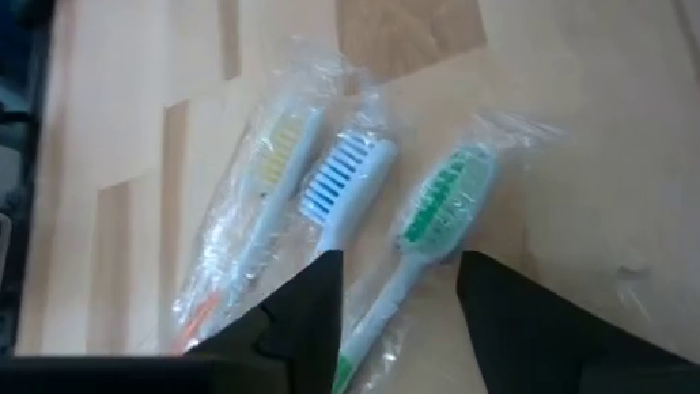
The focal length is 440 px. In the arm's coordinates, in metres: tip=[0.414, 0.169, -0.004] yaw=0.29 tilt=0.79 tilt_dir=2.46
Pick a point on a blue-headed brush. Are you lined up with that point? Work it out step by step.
Blue-headed brush: pixel (343, 181)
Going straight down, the gripper lands at: (413, 270)
Gap right in the image ≈ -0.020 m
Gap up in the image ≈ 0.026 m
Image right, in the arm's axes = (cos(yaw), sin(yaw)) = (cos(0.29), sin(0.29)) = (0.958, 0.286)
Image up, in the arm's axes = (-sin(yaw), cos(yaw)) = (-0.286, 0.958)
Move = gap right * image right + gap up * image up = -0.020 * (0.958, 0.286) + 0.026 * (-0.286, 0.958) = (-0.027, 0.019) m
New position = tip + move = (0.414, 0.169) + (-0.027, 0.019) = (0.387, 0.188) m
Distance to move = sqrt((-0.027)^2 + 0.019^2) = 0.033 m
Lined up (within 0.02 m)? 0.033 >= 0.02, so no
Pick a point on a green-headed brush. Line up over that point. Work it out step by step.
Green-headed brush: pixel (443, 199)
Going straight down, the gripper lands at: (413, 270)
Gap right in the image ≈ 0.009 m
Gap up in the image ≈ 0.017 m
Image right, in the arm's axes = (cos(yaw), sin(yaw)) = (cos(0.29), sin(0.29)) = (0.958, 0.286)
Image up, in the arm's axes = (-sin(yaw), cos(yaw)) = (-0.286, 0.958)
Move = gap right * image right + gap up * image up = 0.009 * (0.958, 0.286) + 0.017 * (-0.286, 0.958) = (0.004, 0.019) m
New position = tip + move = (0.414, 0.169) + (0.004, 0.019) = (0.418, 0.188) m
Distance to move = sqrt(0.004^2 + 0.019^2) = 0.019 m
Lined up already (within 0.02 m)? 0.019 < 0.02, so yes
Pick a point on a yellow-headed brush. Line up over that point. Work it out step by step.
Yellow-headed brush: pixel (275, 170)
Going straight down, the gripper lands at: (413, 270)
Gap right in the image ≈ -0.050 m
Gap up in the image ≈ 0.035 m
Image right, in the arm's axes = (cos(yaw), sin(yaw)) = (cos(0.29), sin(0.29)) = (0.958, 0.286)
Image up, in the arm's axes = (-sin(yaw), cos(yaw)) = (-0.286, 0.958)
Move = gap right * image right + gap up * image up = -0.050 * (0.958, 0.286) + 0.035 * (-0.286, 0.958) = (-0.058, 0.019) m
New position = tip + move = (0.414, 0.169) + (-0.058, 0.019) = (0.356, 0.188) m
Distance to move = sqrt((-0.058)^2 + 0.019^2) = 0.061 m
Lined up already (within 0.02 m)? 0.061 >= 0.02, so no
